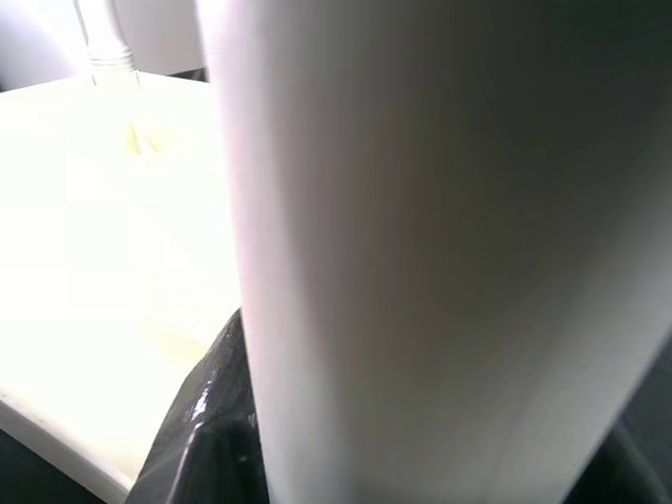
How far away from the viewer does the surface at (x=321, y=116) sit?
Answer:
Approximately 4.7 cm.
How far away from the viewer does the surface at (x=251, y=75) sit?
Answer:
Approximately 4.6 cm.
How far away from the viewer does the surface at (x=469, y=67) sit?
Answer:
Approximately 4.1 cm.
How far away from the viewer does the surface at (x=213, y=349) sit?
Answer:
Approximately 7.1 cm.
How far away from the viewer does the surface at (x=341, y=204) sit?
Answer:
Approximately 4.9 cm.
